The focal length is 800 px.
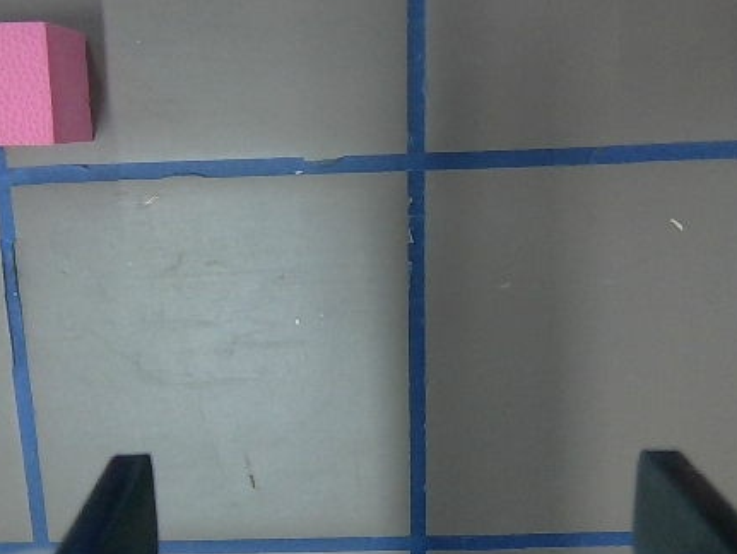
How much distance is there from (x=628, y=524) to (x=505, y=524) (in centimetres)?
7.6

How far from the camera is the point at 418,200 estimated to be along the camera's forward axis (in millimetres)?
458

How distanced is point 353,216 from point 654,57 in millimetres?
186

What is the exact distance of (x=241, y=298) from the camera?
470mm

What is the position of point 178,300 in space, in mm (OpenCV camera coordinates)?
(-112, 14, 471)

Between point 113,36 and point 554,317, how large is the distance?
0.297 metres

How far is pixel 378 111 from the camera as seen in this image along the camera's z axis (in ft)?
1.465

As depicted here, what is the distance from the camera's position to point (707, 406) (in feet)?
1.595

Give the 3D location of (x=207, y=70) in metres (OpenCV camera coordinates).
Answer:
(-0.089, -0.114, 0.441)

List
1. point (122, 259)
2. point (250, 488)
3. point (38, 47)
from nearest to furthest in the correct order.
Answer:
1. point (38, 47)
2. point (122, 259)
3. point (250, 488)

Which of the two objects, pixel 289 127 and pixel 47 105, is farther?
pixel 289 127

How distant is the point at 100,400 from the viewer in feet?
1.591

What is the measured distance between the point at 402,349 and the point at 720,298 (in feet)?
0.610

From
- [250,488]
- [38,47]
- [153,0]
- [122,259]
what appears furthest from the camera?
[250,488]

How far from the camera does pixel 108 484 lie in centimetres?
12.9

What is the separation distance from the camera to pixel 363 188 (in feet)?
1.496

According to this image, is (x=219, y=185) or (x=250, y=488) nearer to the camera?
(x=219, y=185)

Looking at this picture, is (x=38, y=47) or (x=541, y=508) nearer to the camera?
(x=38, y=47)

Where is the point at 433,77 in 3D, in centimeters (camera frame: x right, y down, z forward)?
(3.6, -11.0, 44.2)

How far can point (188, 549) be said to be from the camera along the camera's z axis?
508mm

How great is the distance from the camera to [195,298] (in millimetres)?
470

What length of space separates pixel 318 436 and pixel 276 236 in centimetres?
12.7

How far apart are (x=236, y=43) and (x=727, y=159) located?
28.0 cm
